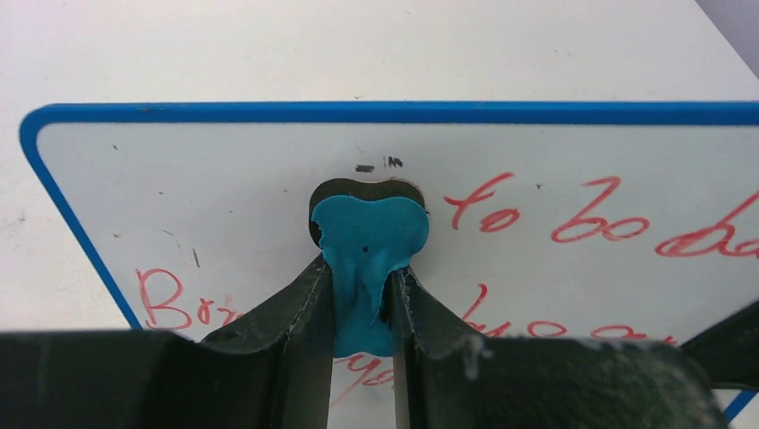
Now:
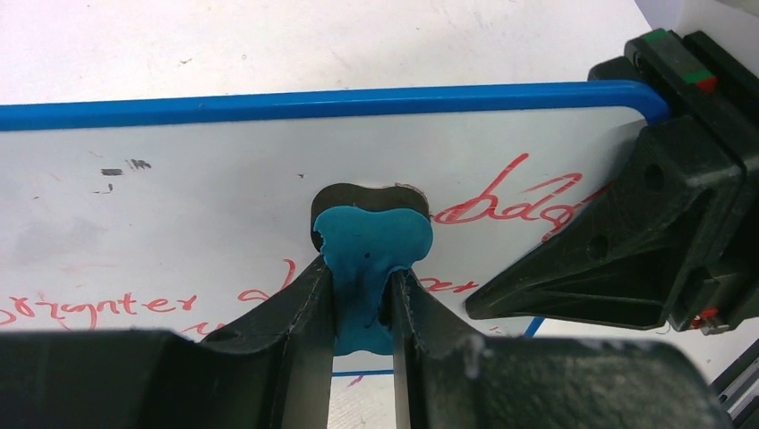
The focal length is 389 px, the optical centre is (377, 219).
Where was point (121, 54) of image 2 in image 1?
[311, 85]
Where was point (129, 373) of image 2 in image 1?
on the gripper
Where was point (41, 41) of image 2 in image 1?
[257, 69]
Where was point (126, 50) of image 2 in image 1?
[315, 83]
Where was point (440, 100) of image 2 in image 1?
moved
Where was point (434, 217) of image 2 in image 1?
moved
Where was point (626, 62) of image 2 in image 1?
moved
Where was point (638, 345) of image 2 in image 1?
on the gripper
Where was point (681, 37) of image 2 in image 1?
out of view
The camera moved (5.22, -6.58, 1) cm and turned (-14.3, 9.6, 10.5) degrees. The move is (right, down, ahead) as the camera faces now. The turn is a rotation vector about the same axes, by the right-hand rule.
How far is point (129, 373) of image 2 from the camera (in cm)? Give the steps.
Match in image 1: it moves with the camera, so can't triangulate
Depth by eye: about 3.2 cm
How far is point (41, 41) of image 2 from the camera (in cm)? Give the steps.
Match in image 1: (257, 69)
Lens distortion: small
Without the rotation = (257, 69) rotated by (14.3, -9.6, -10.5) degrees = (115, -37)
Disparity in y = -37 - 41 = -78 px
Pixels from centre = -37 - 219 = -256 px
Depth = (focal length * move down - pixels from centre * move ahead) / disparity = (389 * (-6.58) - (-256) * 1) / (-78) = (-2559.62 - (-256)) / (-78) = -2303.62 / (-78) = 29.5 cm
